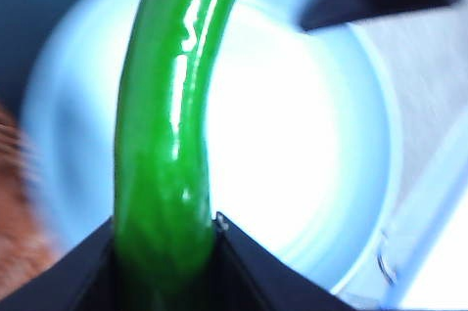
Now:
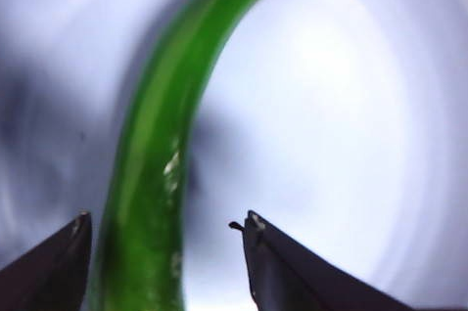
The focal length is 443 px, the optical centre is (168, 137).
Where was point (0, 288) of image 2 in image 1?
on the gripper
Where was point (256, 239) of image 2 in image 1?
on the gripper
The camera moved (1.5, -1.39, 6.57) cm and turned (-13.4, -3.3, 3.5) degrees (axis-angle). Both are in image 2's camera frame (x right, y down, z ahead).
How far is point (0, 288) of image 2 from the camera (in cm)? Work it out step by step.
In image 1: it moves with the camera, so can't triangulate
Depth: about 8.7 cm
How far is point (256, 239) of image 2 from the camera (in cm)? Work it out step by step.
In image 1: it moves with the camera, so can't triangulate
Depth: about 11.6 cm
